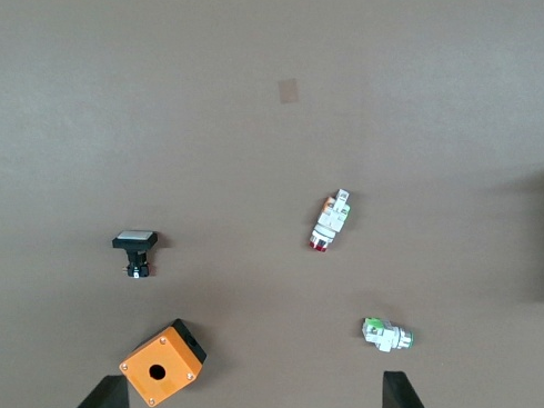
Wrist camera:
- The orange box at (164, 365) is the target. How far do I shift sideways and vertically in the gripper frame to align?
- 14.4 centimetres to the left, 15.5 centimetres down
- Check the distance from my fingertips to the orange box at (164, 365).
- approximately 42.7 centimetres
